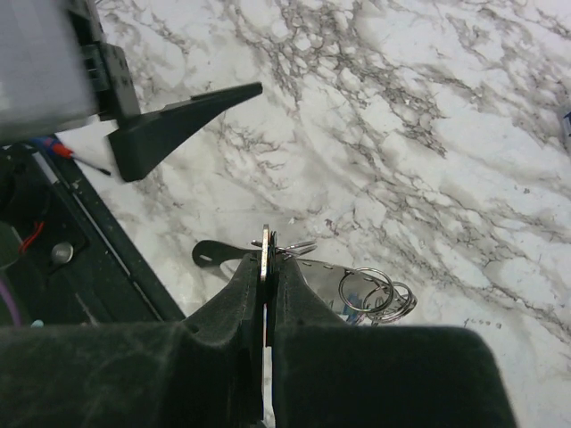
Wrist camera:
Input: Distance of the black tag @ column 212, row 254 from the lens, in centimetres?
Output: 44 centimetres
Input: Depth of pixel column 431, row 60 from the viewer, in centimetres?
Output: 48 centimetres
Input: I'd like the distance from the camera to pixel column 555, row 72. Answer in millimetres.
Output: 458 millimetres
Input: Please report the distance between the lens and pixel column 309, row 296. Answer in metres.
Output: 0.09 metres
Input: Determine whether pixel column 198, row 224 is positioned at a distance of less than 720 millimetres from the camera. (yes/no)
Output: Yes
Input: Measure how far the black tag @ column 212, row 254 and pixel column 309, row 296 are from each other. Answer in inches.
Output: 14 inches
